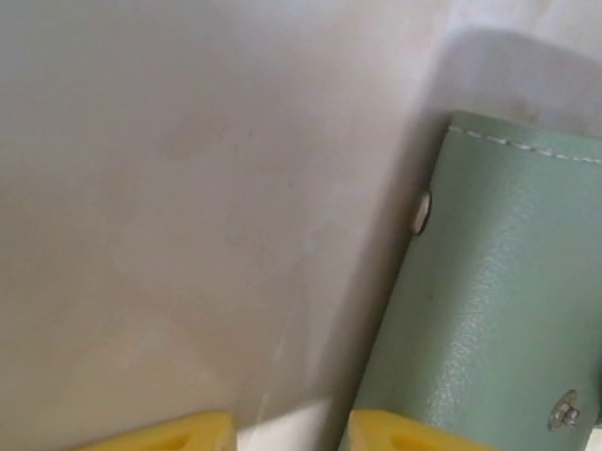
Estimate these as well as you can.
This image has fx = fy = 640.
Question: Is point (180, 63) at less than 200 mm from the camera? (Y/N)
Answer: Y.

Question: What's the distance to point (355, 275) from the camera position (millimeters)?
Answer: 96 mm.

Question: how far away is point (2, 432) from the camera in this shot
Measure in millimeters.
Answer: 70 mm.

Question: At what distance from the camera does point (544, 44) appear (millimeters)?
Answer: 103 mm.

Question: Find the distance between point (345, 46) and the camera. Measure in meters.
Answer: 0.078 m.

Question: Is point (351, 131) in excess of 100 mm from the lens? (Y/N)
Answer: N.

